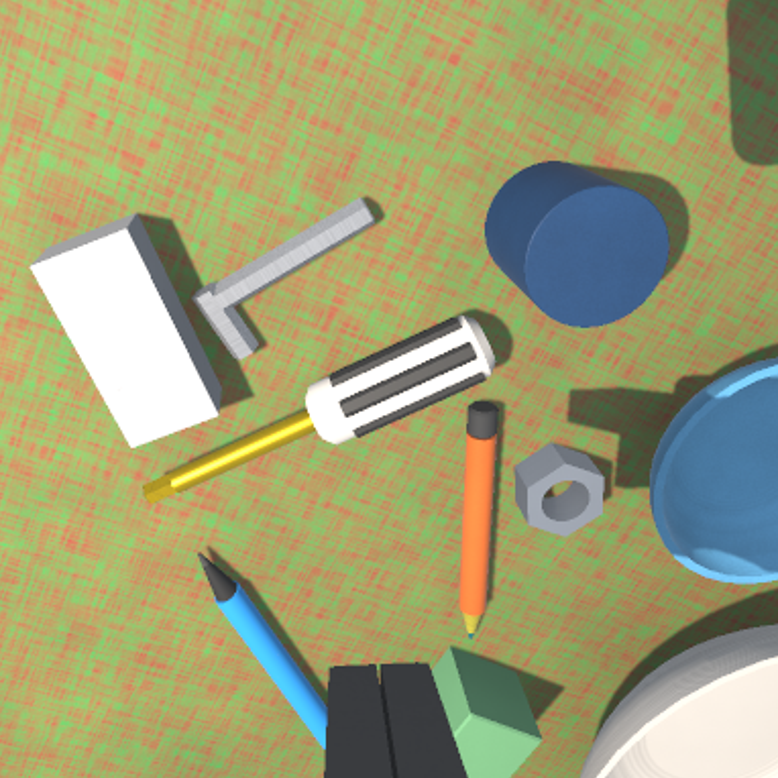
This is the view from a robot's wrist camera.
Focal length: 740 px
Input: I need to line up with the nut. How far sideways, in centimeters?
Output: 8.1 cm right
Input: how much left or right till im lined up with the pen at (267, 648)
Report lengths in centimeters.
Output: 2.3 cm left
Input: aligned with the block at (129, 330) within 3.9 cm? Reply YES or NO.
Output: NO
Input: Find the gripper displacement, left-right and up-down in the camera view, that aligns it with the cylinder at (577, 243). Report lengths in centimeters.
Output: 6.0 cm right and 4.6 cm up
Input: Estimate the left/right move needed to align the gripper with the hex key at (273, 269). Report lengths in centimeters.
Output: 1.8 cm left
